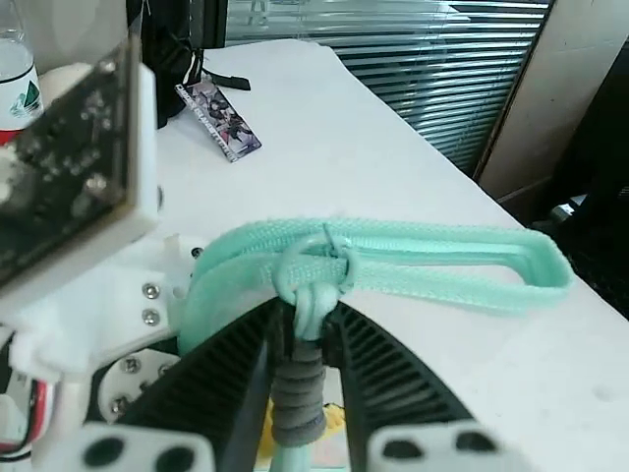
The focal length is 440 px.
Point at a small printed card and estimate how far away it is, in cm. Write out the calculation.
Pixel: (203, 98)
Edges: (193, 85), (247, 154)
Size in the image = √((247 - 193)² + (154 - 85)²) = 88 px
Actual size ≈ 9.2 cm
Distance = focal length × actual size / size in the image = 440 × 9.2 / 88 = 46.0 cm
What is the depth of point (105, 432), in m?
0.077
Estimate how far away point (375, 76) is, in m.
0.857
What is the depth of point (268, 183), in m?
0.463
